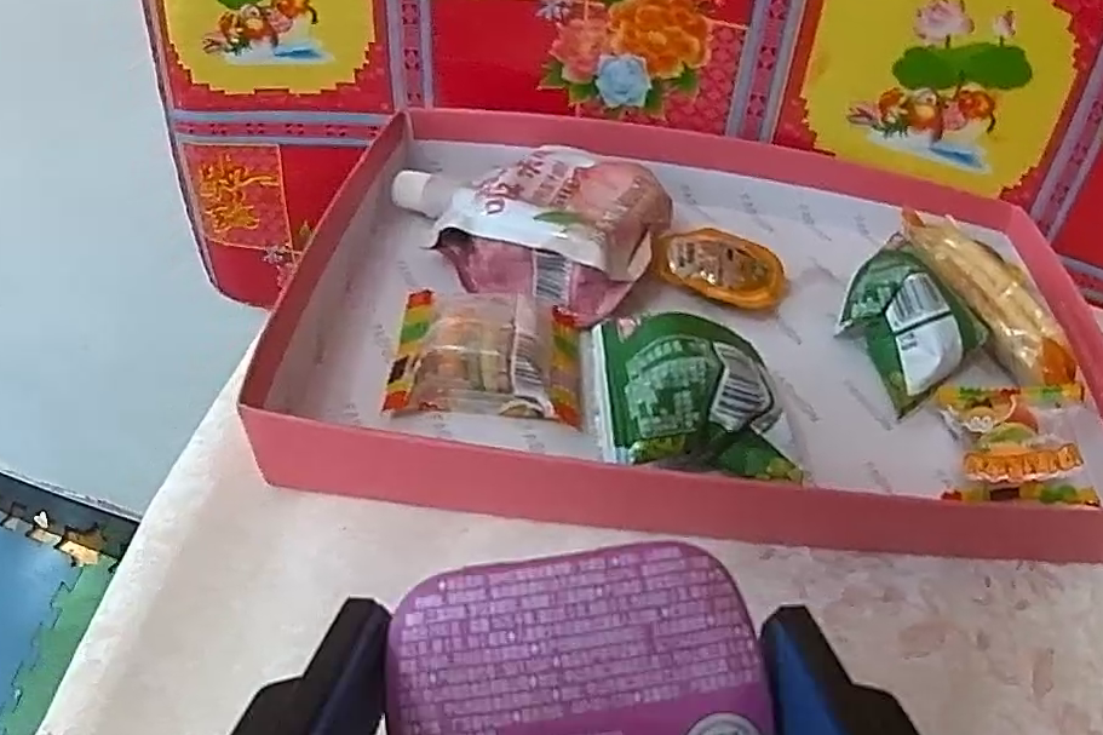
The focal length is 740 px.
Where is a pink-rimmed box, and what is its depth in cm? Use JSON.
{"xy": [309, 397], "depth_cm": 21.5}
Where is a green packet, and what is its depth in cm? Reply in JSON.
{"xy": [678, 391], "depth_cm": 17.8}
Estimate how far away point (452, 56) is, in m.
0.284
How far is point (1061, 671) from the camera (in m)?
0.173
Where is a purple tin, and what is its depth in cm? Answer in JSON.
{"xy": [578, 704], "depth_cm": 10.1}
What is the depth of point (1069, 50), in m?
0.223
